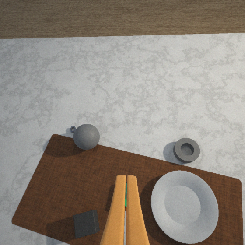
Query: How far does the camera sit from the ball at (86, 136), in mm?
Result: Maybe 395 mm.
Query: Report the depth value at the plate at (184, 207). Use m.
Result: It's roughly 0.372 m from the lens.
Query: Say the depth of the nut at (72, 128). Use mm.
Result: The depth is 471 mm.
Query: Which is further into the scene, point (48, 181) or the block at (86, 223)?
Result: Point (48, 181) is the farther one.
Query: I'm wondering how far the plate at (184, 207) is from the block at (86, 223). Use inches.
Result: Around 8.4 in, point to point.
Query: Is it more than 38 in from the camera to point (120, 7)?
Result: yep
